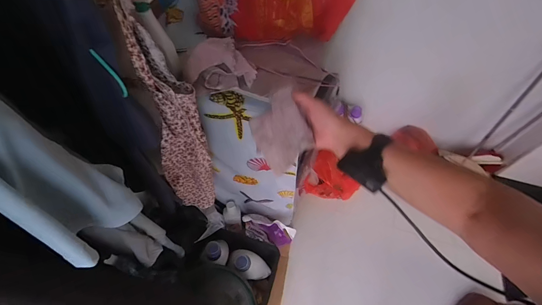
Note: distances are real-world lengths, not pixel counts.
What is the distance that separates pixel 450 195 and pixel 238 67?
582mm

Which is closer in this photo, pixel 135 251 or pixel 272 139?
pixel 135 251

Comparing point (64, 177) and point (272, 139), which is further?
point (272, 139)

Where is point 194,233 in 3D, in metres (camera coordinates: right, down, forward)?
(-0.302, 0.321, 1.076)

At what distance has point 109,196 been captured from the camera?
295 millimetres

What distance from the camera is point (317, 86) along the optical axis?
2.505 ft

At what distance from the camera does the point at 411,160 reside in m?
0.38

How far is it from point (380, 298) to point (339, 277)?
0.20 metres

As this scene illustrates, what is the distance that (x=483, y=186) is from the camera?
1.060 ft

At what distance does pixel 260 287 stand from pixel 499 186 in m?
1.02

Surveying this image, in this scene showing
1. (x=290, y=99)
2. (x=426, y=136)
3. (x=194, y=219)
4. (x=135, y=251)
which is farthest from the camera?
(x=426, y=136)

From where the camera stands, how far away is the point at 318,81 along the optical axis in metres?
0.76

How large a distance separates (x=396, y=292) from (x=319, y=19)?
3.878 feet

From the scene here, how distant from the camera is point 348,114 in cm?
144.3

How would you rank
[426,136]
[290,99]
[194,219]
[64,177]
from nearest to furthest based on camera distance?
1. [64,177]
2. [290,99]
3. [194,219]
4. [426,136]

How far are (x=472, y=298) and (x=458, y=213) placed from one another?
1.09m

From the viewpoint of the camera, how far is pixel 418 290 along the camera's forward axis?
120.0cm

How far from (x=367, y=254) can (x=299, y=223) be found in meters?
0.35

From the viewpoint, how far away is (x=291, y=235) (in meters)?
1.14

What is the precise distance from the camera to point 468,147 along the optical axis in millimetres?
1488

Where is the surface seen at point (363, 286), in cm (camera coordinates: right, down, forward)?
(42.7, 62.0, 126.4)

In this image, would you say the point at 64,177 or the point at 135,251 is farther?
the point at 135,251

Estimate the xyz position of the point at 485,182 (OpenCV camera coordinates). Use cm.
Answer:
(25.4, 3.6, 32.4)
